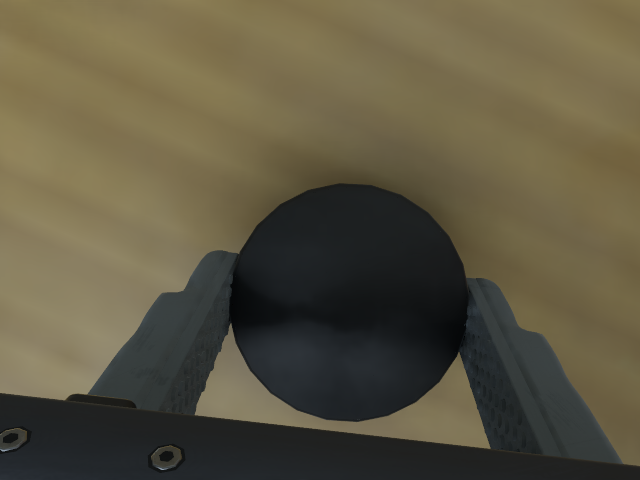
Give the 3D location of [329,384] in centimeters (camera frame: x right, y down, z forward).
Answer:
(0.3, 4.2, 15.0)

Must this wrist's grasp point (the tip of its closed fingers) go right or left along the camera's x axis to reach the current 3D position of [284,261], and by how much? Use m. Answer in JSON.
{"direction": "left", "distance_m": 0.019}

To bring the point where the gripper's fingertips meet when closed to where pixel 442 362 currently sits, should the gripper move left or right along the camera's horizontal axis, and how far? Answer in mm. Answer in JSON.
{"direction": "right", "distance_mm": 27}

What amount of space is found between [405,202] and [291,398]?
0.215 feet

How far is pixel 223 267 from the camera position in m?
0.15

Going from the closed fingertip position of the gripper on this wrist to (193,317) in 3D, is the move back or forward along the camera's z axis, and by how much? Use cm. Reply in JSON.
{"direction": "back", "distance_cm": 4.0}

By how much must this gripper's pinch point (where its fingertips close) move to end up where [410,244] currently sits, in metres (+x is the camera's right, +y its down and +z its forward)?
(0.017, -0.015, -0.016)

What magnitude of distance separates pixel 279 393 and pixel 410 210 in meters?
0.07

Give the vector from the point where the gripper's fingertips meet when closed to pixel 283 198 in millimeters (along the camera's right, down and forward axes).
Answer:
(-23, -33, 36)

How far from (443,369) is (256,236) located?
66mm

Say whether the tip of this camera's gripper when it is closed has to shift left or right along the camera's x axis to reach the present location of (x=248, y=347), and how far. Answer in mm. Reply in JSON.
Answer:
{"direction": "left", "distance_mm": 30}

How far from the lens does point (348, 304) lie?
5.84 inches

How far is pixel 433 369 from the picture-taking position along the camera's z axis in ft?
0.49

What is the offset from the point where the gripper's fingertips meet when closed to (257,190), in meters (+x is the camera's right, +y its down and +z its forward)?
(-0.033, -0.036, 0.036)

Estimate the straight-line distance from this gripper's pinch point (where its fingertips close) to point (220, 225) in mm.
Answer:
64

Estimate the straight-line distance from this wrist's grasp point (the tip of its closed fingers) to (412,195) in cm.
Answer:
5.5

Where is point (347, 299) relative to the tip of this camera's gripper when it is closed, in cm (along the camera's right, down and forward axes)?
(-0.1, 0.1, -1.5)

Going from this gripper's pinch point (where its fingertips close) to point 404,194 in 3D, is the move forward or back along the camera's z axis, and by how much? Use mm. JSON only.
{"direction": "forward", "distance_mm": 35}

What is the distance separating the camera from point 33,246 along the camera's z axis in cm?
20.2

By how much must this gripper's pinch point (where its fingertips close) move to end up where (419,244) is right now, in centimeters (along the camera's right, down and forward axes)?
(2.0, -1.5, -1.6)
